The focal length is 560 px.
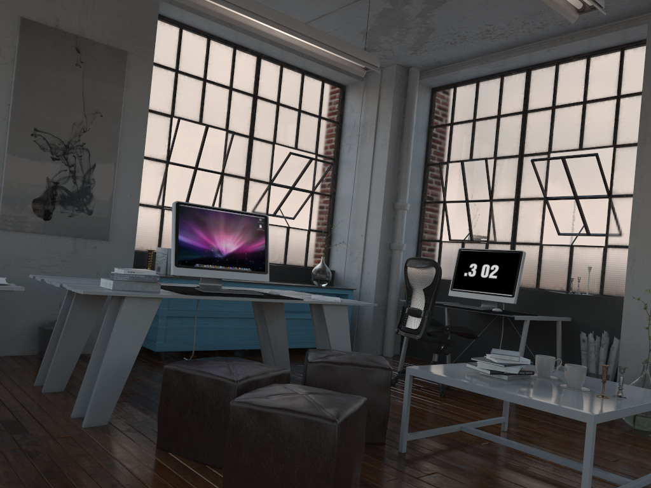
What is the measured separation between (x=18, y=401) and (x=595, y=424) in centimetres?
298

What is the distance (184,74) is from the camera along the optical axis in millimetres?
5566

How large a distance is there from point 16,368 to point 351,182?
405 cm

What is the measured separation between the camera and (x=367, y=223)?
21.1 feet

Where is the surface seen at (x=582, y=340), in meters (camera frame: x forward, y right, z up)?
(4.80, 2.19, -0.69)

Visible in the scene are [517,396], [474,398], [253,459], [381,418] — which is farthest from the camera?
[474,398]

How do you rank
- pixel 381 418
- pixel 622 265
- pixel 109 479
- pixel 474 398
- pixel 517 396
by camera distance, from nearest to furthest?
pixel 109 479, pixel 517 396, pixel 381 418, pixel 474 398, pixel 622 265

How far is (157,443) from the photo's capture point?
8.69ft

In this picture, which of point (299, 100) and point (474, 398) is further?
point (299, 100)

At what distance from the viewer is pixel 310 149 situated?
21.8 feet

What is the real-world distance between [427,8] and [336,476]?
13.9 feet

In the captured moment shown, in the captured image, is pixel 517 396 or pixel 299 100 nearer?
pixel 517 396

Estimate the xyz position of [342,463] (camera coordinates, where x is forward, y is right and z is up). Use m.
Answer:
(2.05, 0.06, -0.74)

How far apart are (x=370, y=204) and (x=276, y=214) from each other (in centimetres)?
115

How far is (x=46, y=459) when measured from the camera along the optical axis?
238 centimetres

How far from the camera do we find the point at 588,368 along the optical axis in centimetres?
477

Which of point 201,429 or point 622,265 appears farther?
point 622,265

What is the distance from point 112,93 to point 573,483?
4.44 meters

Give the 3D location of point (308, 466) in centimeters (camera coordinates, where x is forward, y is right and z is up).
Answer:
(200, -6, -73)

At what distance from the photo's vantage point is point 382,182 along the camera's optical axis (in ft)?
20.7

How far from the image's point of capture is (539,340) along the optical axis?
528 cm

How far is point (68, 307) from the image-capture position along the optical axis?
144 inches

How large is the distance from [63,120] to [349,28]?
2.76 m
